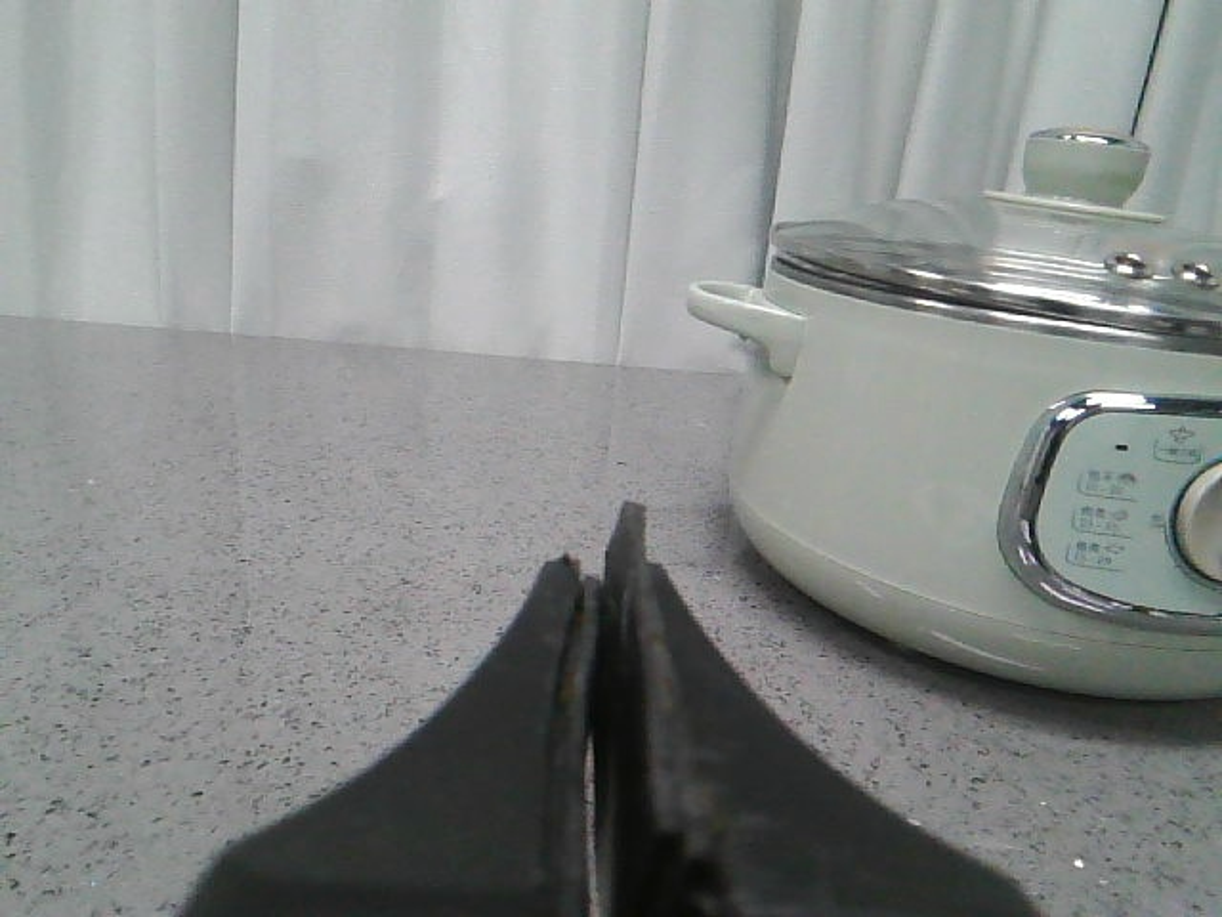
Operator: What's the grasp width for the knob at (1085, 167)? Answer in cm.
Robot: It's about 2.7 cm across.
